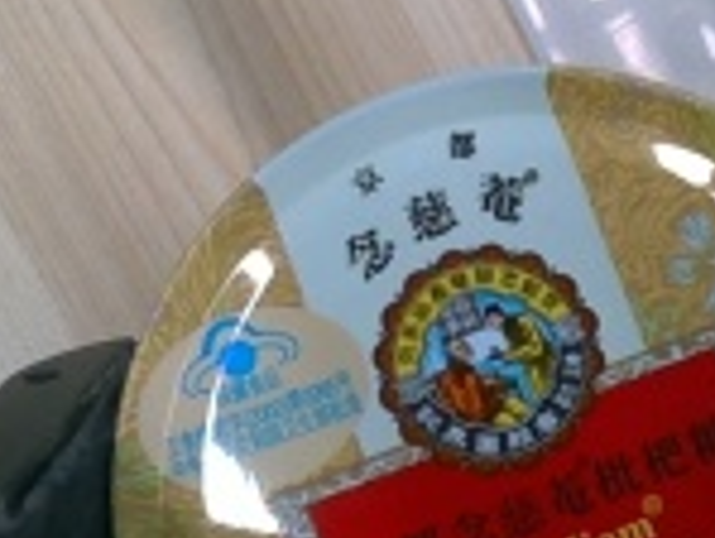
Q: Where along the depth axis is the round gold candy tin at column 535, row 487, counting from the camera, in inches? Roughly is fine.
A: Roughly 3 in from the viewpoint.
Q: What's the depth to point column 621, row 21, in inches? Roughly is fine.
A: Its depth is about 7 in.
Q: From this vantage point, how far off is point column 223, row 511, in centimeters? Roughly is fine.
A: 7 cm.
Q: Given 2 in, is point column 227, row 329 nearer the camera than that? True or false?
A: False
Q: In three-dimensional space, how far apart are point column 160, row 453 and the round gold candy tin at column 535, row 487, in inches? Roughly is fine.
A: Somewhere around 1 in.
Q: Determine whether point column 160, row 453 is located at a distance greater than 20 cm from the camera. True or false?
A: False
